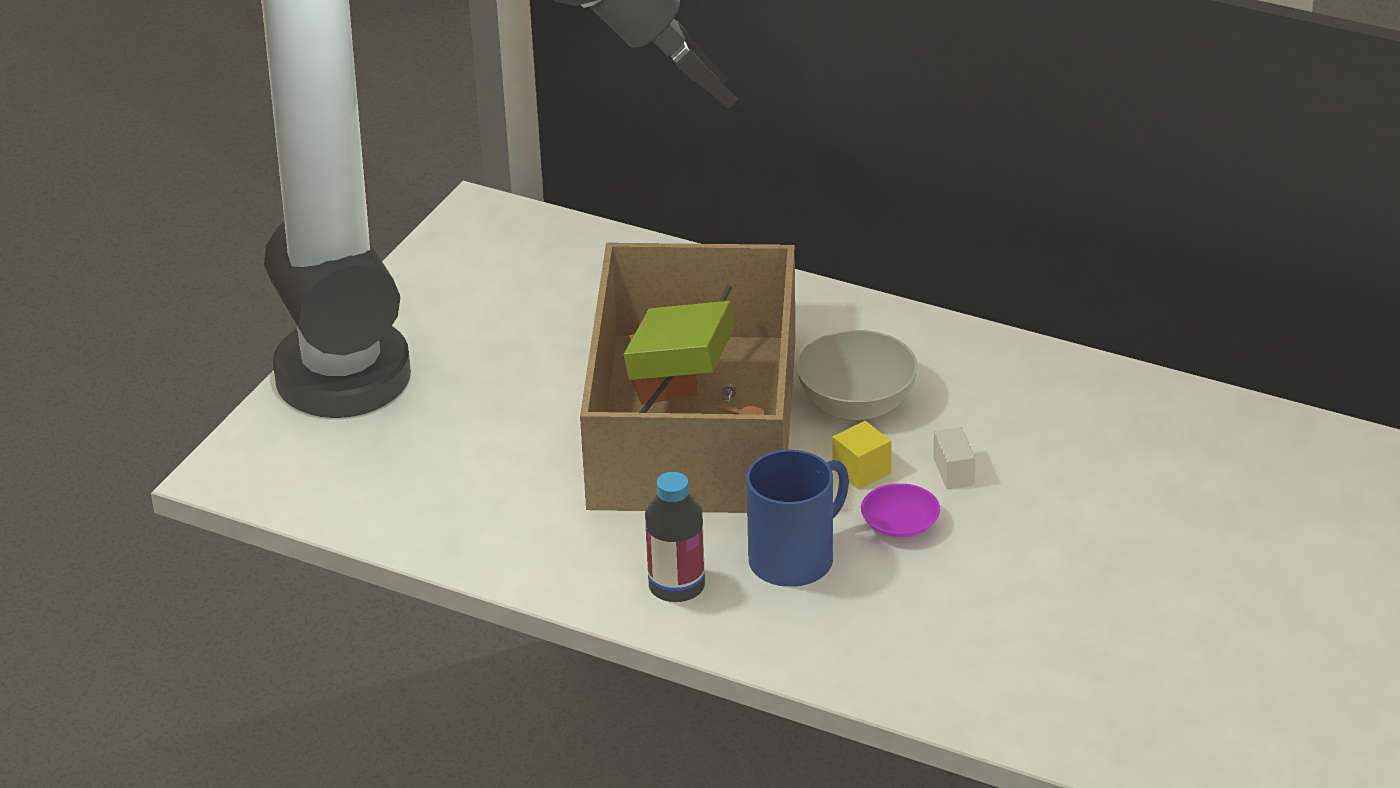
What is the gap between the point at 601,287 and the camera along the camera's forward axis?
328.3cm

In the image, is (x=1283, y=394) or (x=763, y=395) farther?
(x=1283, y=394)

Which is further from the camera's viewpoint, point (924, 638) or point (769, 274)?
point (769, 274)

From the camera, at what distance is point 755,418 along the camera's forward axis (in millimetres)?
3100

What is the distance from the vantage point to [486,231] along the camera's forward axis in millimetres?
3583

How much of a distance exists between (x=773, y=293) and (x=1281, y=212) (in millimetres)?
558

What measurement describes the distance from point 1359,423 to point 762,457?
648 mm

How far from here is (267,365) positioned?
4862 mm

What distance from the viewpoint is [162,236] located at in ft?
16.90

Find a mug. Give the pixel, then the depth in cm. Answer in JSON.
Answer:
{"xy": [792, 516], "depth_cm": 302.7}

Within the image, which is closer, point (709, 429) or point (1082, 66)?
point (709, 429)

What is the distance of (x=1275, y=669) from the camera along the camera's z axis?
296.8 centimetres

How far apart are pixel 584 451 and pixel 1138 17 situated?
2.521 feet

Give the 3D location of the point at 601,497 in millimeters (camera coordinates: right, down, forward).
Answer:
(-99, 104, 3172)

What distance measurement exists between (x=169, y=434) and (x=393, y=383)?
4.885 feet

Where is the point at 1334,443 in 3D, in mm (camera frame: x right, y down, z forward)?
(650, 51, 3235)

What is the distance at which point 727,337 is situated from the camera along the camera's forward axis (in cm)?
325.3

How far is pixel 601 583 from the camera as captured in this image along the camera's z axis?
309.3 cm
